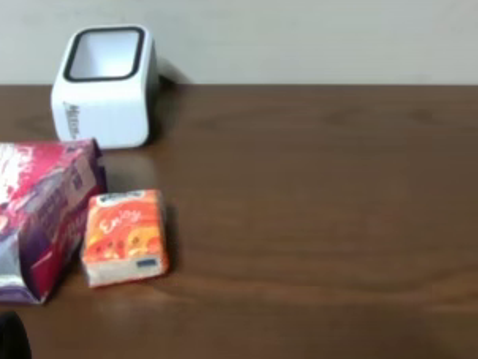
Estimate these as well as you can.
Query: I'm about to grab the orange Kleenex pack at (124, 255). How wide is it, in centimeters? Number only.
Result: 5.1
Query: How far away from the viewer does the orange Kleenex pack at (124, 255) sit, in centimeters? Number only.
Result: 32.2
